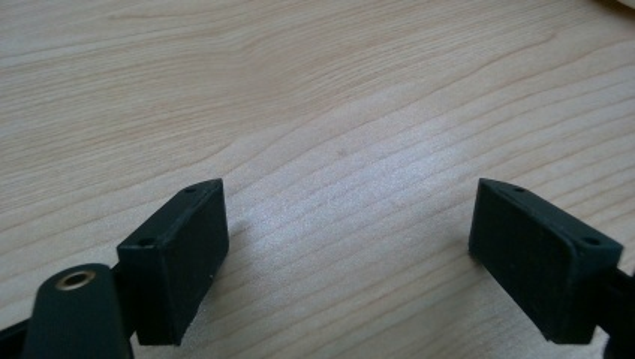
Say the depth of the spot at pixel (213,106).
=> 13.1 cm
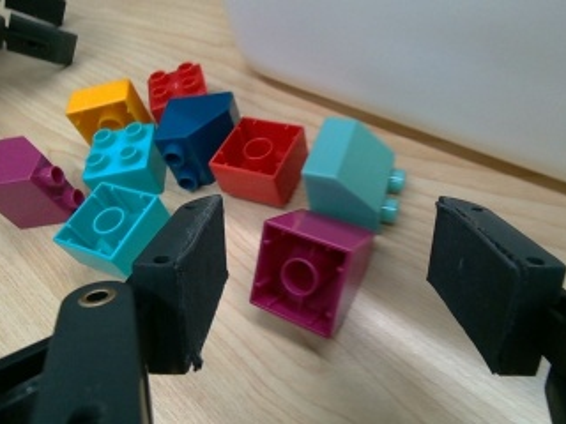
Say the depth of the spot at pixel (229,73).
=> 24.5 cm
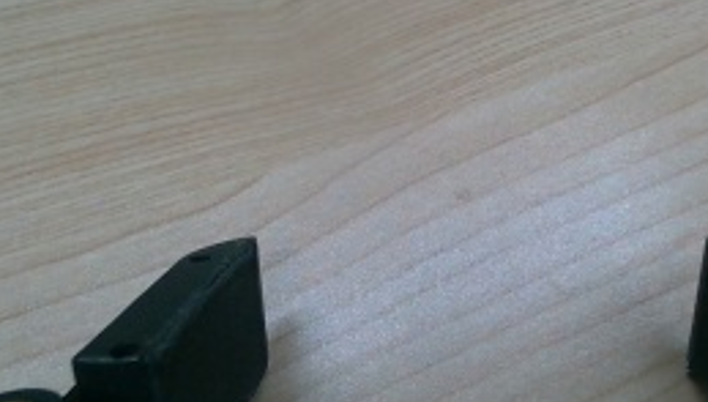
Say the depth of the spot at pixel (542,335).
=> 10.2 cm
